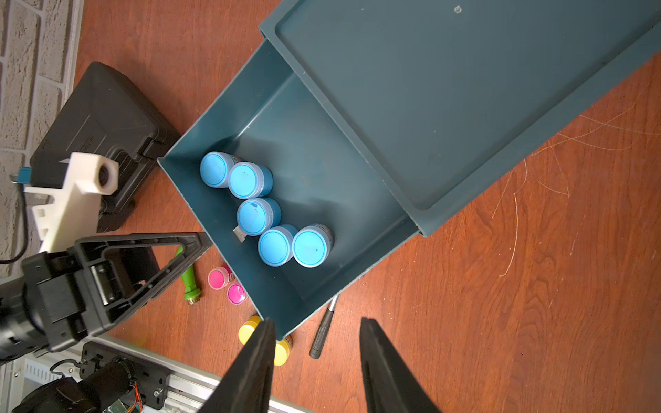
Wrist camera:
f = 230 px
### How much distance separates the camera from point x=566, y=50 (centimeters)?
13.7

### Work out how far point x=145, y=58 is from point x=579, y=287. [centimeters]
79.0

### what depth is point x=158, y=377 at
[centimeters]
43.3

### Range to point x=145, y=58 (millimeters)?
444

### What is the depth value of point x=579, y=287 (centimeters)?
31.6

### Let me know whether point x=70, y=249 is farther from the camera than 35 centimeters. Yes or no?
No.

